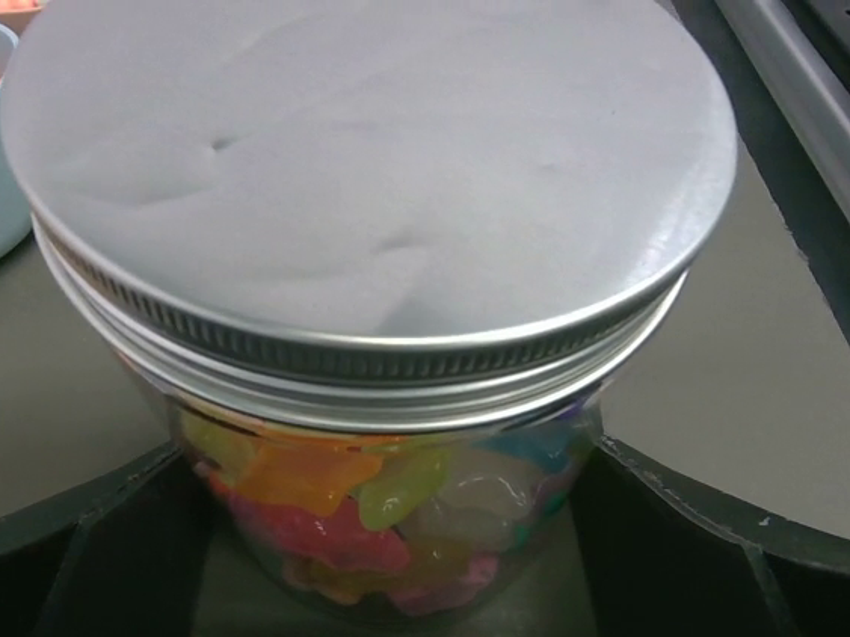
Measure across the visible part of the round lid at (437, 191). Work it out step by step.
True span: about 7.0 cm
Opposite edges: (26, 191), (728, 191)
Span in pixels = 728 - 26 = 702 px
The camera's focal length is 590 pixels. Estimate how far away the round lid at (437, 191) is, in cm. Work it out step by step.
Depth = focal length * true span / span in pixels = 590 * 7.0 / 702 = 5.9 cm
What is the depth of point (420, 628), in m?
0.128
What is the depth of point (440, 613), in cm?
12.7
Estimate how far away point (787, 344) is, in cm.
17.0
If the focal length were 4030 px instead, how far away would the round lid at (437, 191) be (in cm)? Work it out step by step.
Depth = focal length * true span / span in pixels = 4030 * 7.0 / 702 = 40.2 cm
